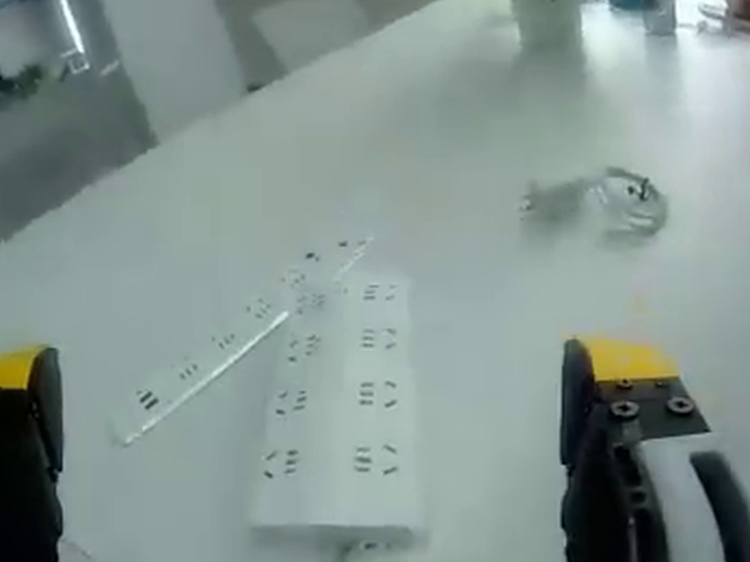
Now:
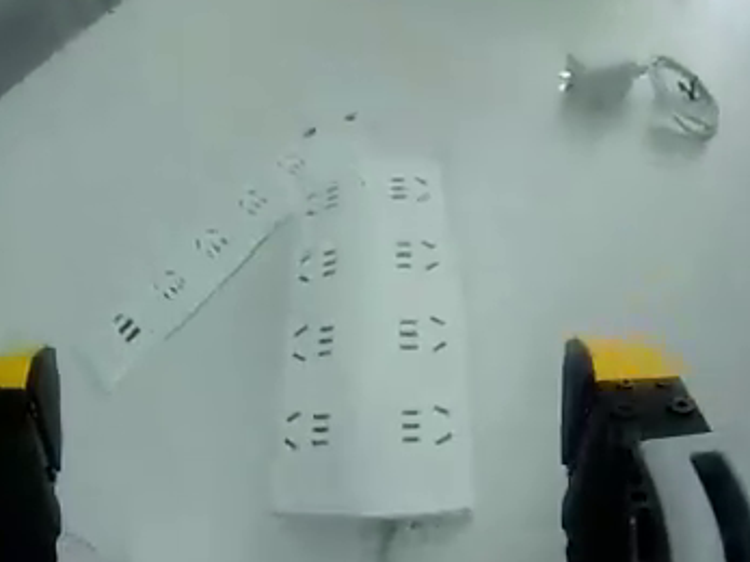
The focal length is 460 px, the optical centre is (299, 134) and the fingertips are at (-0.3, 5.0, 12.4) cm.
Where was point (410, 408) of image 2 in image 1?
[363, 446]
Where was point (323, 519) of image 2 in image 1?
[288, 534]
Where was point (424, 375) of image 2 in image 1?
[377, 423]
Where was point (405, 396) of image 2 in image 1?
[360, 438]
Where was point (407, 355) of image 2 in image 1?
[364, 408]
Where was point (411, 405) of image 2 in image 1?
[365, 444]
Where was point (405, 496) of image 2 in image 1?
[356, 512]
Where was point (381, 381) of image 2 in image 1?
[341, 426]
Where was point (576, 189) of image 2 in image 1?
[526, 287]
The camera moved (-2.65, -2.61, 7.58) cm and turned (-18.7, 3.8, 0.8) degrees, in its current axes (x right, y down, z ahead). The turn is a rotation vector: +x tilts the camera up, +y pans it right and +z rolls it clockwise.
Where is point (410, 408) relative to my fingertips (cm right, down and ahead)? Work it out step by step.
Same point in image 1: (363, 446)
Lens distortion: too large to triangulate
Depth by eye ≈ 16.7 cm
Right of the camera ≈ 4.7 cm
Down from the camera ≈ 11.7 cm
Offset = (right, down, depth) − fingertips = (4.7, 11.7, 16.7) − (-0.3, 5.0, 12.4) = (5.0, 6.7, 4.3) cm
Between the fingers? no
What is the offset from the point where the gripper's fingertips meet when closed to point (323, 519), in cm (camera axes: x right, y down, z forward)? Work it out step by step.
Same point in image 1: (288, 534)
Lens distortion: large, but it has little effect on this depth
With the camera's turn undone = (288, 534) rotated by (18.7, -3.8, -0.8) degrees = (266, 324)
Disparity in y = 324 − 519 = -195 px
Pixels from centre = 324 − 134 = 190 px
Depth = (focal length × move down − pixels from centre × move ahead) / disparity = (460 × (-2.61) − 190 × 7.58) / (-195) = (-1200.6 − 1440.2) / (-195) = -2640.8 / (-195) = 13.5 cm
Right of the camera ≈ 0.9 cm
Down from the camera ≈ 15.4 cm
Offset = (right, down, depth) − fingertips = (0.9, 15.4, 13.5) − (-0.3, 5.0, 12.4) = (1.2, 10.4, 1.1) cm
Between the fingers? no
